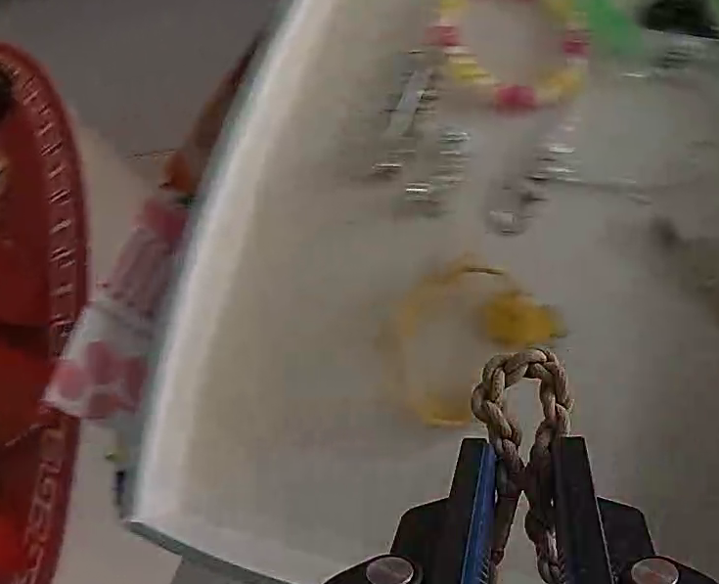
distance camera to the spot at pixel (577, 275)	7.8 in
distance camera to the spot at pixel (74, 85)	39.3 in
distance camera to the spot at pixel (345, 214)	8.6 in
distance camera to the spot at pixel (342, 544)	7.4 in
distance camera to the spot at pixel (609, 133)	8.2 in
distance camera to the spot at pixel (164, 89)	37.2 in
